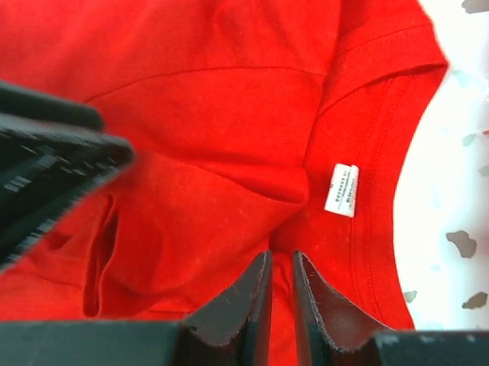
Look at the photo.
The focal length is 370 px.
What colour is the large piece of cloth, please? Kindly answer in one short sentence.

The cloth is red.

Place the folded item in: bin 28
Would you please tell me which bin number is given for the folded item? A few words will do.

Bin 28

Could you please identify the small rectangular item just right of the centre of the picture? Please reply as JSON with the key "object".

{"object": "label"}

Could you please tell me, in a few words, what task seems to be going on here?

Handling or folding fabric

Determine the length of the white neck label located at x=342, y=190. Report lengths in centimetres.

2.6

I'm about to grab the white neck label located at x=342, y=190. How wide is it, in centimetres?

1.4

